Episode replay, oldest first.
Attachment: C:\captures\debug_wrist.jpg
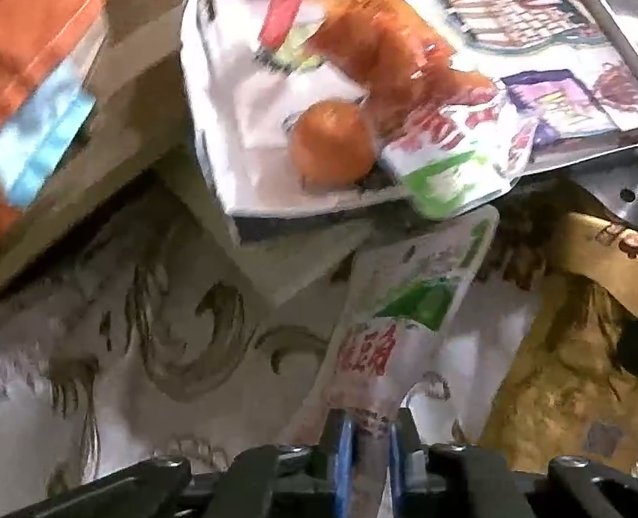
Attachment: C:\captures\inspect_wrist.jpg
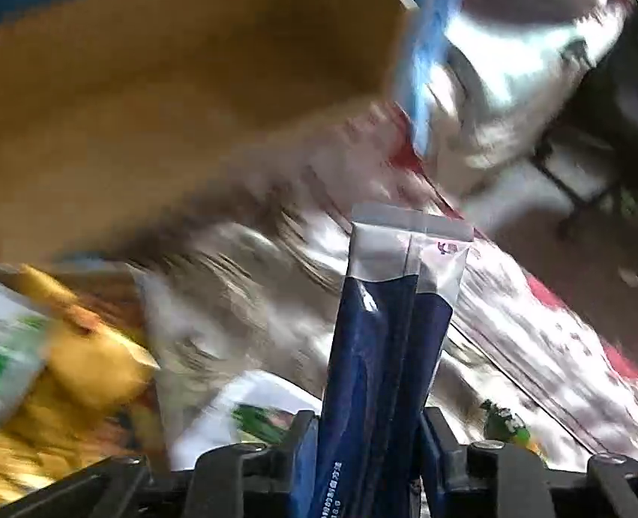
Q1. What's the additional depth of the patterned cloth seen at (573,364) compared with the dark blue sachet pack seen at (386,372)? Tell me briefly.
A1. 6.3 in more distance.

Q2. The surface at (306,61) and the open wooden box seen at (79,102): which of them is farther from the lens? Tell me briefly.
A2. The more distant is the surface at (306,61).

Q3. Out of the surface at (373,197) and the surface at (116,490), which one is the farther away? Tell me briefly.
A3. The surface at (373,197), by depth.

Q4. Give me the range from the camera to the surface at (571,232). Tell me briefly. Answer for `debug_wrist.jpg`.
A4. The camera is 7.6 in from the surface at (571,232).

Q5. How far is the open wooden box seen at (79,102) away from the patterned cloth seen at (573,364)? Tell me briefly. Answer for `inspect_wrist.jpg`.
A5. Just about 13.6 in.

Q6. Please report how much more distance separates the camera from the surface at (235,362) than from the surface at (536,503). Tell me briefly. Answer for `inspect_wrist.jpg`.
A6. Estimated 8.6 in.

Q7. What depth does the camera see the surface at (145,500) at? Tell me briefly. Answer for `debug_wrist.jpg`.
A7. About 3.2 in.

